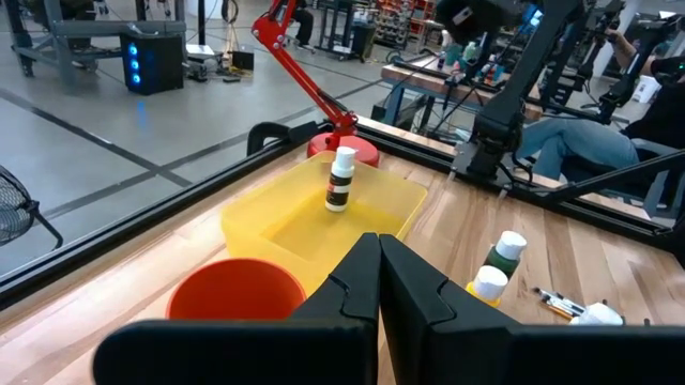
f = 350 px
Suppose the bottle at column 344, row 164 and the red cup swapped spots. In the image, which side of the bottle at column 344, row 164 would the red cup then be on: right or left? -> right
An arrow drawn on the photo from the red cup to the bottle at column 344, row 164 points which way horizontally, left or right? -> right
Scanning this photo from bottom to top, which do you reach first, the bottle at column 344, row 164 or the red cup? -> the red cup
Treating the image as a 2D array with row 0 at the bottom, is the red cup in a lower-numbered row than the bottle at column 344, row 164? -> yes
Using a camera frame where z increases straight out from the lens, is the z value of the bottle at column 344, row 164 smaller than that of the red cup? -> no
